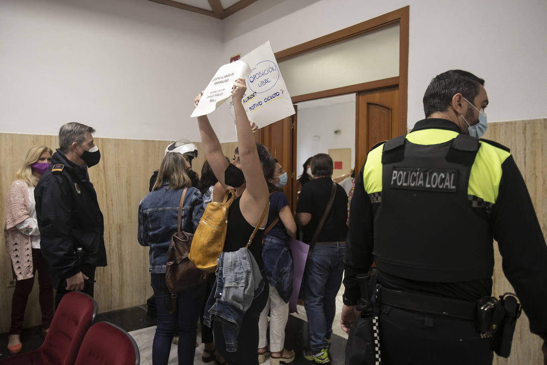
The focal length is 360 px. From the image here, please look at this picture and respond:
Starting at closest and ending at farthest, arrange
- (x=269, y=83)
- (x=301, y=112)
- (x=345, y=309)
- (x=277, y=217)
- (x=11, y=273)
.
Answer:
1. (x=345, y=309)
2. (x=269, y=83)
3. (x=277, y=217)
4. (x=11, y=273)
5. (x=301, y=112)

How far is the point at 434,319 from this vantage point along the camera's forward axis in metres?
1.26

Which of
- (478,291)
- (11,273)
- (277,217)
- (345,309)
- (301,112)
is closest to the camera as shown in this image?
(478,291)

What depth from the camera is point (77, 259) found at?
239 centimetres

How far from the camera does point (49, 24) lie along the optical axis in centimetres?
378

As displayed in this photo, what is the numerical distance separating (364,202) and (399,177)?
222 mm

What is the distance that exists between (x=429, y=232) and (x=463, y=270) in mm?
167

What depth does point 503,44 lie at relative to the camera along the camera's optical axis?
2.40 metres

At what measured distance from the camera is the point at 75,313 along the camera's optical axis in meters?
1.71

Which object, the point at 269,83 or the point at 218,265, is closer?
the point at 218,265

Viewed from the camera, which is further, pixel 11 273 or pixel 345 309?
pixel 11 273

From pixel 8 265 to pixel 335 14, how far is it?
399 cm

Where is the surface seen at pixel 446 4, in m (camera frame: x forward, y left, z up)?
(2.67, -1.28, 1.32)

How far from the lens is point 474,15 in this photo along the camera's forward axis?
8.30 ft

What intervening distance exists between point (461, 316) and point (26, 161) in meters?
3.60

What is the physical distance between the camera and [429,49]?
9.14 ft

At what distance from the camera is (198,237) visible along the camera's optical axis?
1784mm

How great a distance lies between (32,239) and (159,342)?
1785mm

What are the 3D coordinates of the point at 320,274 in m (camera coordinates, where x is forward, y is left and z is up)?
(3.02, -0.39, -0.77)

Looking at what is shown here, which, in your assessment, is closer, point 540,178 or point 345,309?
point 345,309

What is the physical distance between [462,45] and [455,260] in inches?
78.2

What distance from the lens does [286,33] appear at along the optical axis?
4035 mm

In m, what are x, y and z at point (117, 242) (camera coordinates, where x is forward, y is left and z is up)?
(4.19, 1.81, -0.70)
